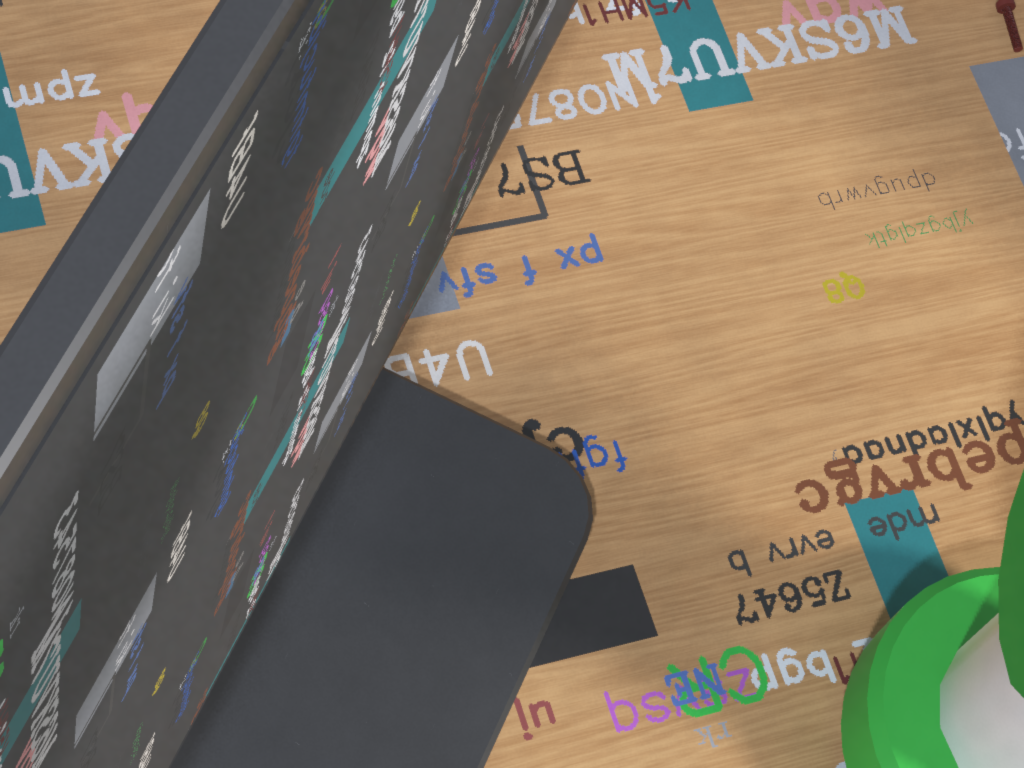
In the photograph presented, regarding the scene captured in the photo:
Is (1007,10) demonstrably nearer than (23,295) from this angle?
No

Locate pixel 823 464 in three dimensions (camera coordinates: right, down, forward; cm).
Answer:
(11.0, 2.8, 80.2)

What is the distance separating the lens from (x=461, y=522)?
0.755 m

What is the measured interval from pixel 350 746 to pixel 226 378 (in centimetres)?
35.7

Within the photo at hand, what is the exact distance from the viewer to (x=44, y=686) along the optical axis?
1.121 feet

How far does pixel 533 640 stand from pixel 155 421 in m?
0.425

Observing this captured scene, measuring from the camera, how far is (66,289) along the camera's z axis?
0.853ft

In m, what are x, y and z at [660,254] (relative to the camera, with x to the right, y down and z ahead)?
(0.054, -0.047, 0.827)

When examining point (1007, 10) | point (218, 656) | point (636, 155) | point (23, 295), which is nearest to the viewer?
point (218, 656)

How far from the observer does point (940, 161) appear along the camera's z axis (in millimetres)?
870

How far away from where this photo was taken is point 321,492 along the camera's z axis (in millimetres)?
750

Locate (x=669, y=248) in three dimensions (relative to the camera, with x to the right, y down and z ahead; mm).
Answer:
(58, -50, 829)

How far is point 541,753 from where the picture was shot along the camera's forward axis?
28.94 inches

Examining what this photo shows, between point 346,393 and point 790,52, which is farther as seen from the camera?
point 790,52

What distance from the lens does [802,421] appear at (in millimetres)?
808

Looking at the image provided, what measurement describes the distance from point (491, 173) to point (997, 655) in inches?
10.36

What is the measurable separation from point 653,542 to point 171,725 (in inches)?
10.09

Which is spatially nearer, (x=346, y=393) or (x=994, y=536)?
(x=346, y=393)

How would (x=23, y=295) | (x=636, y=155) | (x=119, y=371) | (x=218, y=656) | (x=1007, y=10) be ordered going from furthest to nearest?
(x=1007, y=10) → (x=636, y=155) → (x=23, y=295) → (x=218, y=656) → (x=119, y=371)

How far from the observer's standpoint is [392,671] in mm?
727

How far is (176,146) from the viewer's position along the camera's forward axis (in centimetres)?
27.1

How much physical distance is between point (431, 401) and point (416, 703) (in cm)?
10.8

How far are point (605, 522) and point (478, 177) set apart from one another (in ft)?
0.481
